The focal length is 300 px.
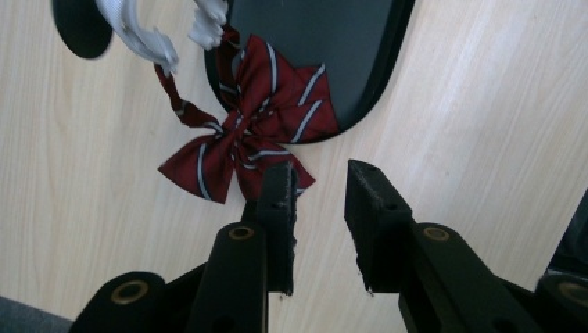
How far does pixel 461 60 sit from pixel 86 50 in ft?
0.88

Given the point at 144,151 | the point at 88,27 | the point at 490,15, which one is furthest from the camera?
the point at 144,151

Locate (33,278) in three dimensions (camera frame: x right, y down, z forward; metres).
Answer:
(-0.286, 0.122, 0.328)

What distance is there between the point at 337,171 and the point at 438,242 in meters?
0.21

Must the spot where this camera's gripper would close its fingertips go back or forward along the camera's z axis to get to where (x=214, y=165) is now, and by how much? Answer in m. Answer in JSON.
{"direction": "forward", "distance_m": 0.118}

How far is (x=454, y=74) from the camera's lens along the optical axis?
258 millimetres

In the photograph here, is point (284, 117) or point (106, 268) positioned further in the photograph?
point (106, 268)

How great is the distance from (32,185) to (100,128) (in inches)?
3.97

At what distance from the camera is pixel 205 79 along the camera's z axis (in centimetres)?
27.5

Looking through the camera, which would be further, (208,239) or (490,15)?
(208,239)

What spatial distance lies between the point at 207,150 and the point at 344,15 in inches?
6.34

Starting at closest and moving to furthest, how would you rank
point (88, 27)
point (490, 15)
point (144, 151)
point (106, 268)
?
point (88, 27) → point (490, 15) → point (144, 151) → point (106, 268)

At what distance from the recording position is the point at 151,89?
0.28 m

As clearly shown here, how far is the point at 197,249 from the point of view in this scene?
1.004ft

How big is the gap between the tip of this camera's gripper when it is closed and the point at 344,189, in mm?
174

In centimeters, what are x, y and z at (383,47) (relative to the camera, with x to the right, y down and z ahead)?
(7.6, -10.2, 25.7)

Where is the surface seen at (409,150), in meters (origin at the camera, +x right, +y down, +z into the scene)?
(0.104, -0.015, 0.272)

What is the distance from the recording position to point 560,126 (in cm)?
25.9

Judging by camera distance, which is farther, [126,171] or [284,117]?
[126,171]

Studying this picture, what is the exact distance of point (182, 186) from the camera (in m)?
0.23

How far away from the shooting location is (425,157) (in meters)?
0.27

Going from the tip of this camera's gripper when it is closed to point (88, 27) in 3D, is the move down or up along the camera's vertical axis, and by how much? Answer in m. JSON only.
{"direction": "up", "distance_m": 0.049}

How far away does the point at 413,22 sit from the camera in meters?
0.25

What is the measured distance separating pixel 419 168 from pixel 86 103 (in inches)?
12.65

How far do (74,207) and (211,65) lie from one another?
0.21 meters

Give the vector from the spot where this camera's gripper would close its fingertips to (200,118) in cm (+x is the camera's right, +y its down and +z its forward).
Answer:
(-7.3, -4.0, 9.2)

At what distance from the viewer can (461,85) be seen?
259 mm
